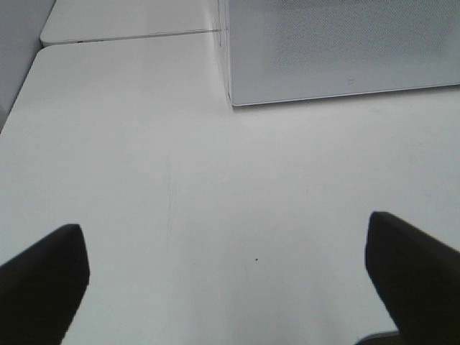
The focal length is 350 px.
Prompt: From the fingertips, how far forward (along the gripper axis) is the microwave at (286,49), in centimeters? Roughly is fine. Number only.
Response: 38

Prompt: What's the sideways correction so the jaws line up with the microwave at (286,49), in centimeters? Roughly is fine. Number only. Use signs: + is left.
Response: -8

